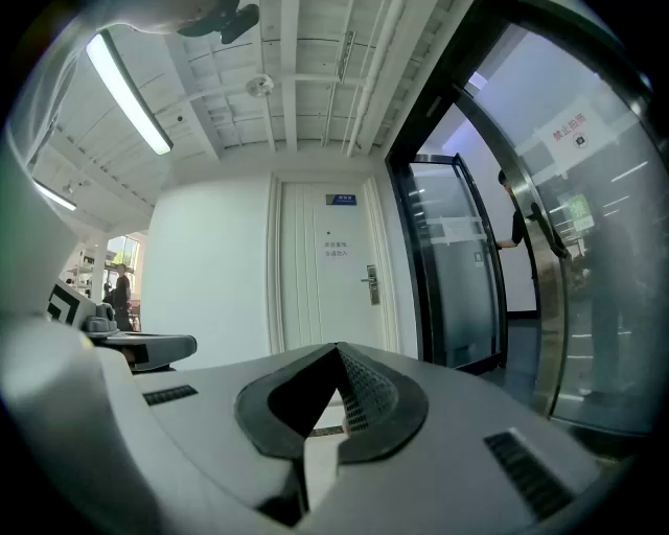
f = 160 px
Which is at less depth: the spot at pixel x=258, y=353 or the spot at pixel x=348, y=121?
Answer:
spot at pixel x=258, y=353
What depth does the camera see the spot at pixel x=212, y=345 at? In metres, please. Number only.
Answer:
0.96
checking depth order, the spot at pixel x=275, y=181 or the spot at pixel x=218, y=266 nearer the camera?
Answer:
spot at pixel x=218, y=266
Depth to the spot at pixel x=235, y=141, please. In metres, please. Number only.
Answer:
1.30
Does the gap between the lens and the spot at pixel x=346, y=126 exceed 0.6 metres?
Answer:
yes
